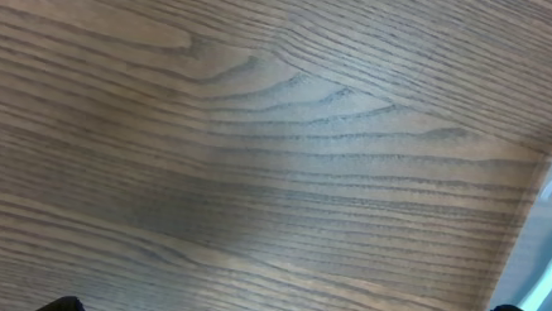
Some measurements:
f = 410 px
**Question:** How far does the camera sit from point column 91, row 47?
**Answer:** About 241 millimeters.

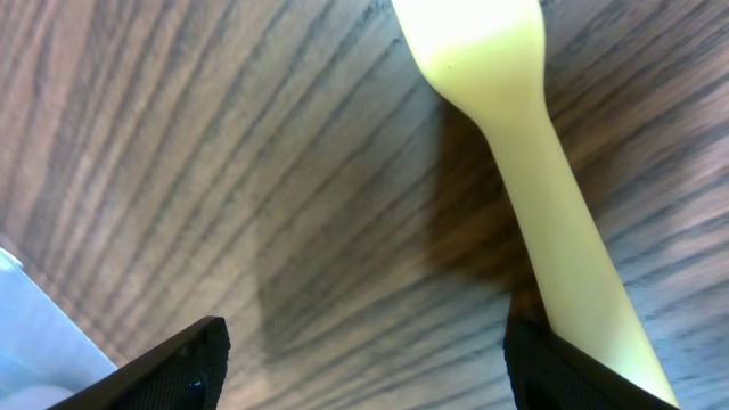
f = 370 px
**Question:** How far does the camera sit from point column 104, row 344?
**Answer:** About 146 millimeters.

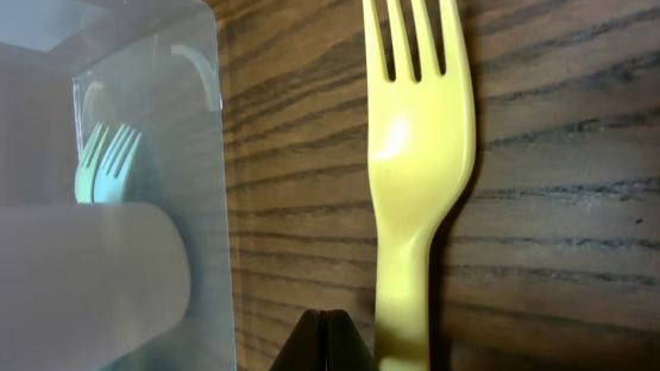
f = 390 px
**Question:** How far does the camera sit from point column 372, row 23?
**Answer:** About 94 millimeters.

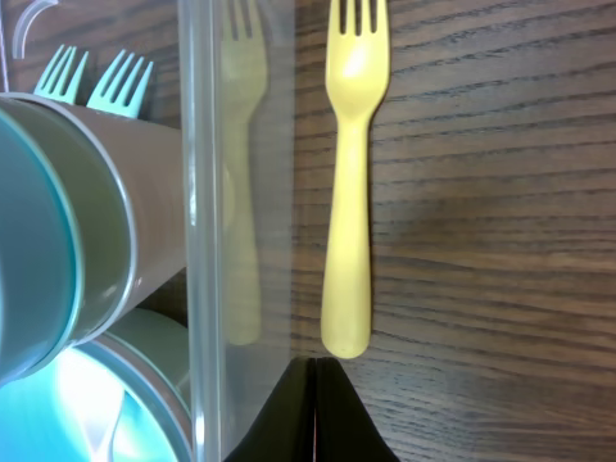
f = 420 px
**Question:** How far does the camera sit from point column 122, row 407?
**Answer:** About 187 millimeters.

